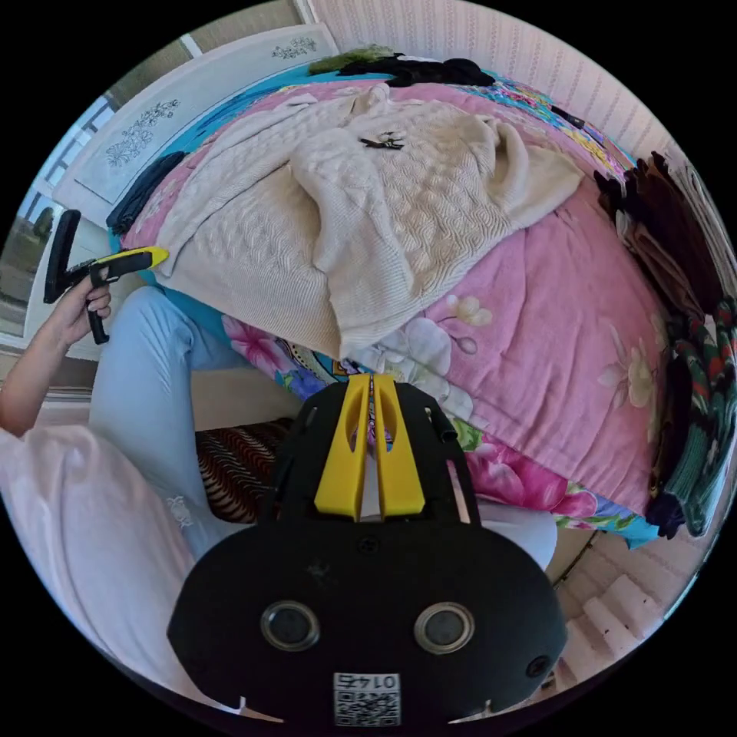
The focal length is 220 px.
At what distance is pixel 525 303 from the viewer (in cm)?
16.3

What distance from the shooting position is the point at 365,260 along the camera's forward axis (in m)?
0.17

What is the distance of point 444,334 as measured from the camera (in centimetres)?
17.3

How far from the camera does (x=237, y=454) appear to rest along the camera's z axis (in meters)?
0.35

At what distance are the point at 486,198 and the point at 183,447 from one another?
48.4cm

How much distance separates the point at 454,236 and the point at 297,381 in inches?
9.20

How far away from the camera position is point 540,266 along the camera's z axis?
162 millimetres

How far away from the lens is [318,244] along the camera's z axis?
7.00 inches

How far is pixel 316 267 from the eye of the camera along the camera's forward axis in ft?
0.59

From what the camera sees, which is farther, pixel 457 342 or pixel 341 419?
pixel 457 342

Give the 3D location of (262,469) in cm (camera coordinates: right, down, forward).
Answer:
(-19.1, 17.1, 34.9)

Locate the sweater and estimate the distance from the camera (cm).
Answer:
(368, 207), 17.1 cm

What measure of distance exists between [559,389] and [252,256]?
1.107ft

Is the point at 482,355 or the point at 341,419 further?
the point at 482,355

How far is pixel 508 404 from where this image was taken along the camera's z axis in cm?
16.7

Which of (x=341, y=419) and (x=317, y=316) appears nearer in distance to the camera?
(x=341, y=419)

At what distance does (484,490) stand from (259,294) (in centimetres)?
32.2

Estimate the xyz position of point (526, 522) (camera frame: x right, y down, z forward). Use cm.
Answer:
(18.2, 16.7, 17.1)
